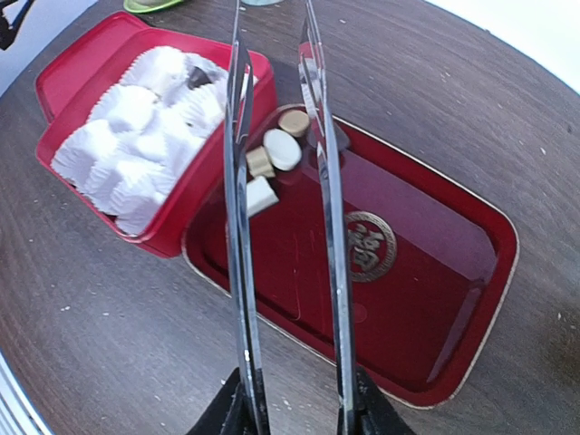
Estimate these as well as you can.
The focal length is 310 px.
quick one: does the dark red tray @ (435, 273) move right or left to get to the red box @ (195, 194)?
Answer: left
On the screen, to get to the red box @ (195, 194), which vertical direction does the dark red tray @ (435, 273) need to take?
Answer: up
